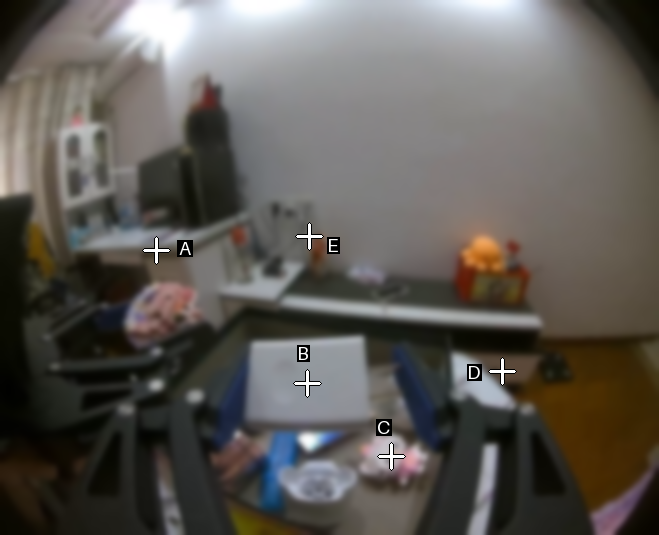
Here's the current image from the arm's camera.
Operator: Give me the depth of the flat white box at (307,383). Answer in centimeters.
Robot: Depth: 8.8 cm.
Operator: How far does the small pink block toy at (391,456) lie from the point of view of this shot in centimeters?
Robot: I'd say 16.7 cm.
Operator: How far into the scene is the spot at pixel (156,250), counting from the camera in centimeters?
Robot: It's roughly 88.5 cm from the lens.
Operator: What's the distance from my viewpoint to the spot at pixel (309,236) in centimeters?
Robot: 126.9 cm.
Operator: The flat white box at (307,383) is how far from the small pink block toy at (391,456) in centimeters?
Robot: Close to 14.5 cm.
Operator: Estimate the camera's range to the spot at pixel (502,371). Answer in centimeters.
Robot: I'd say 85.9 cm.
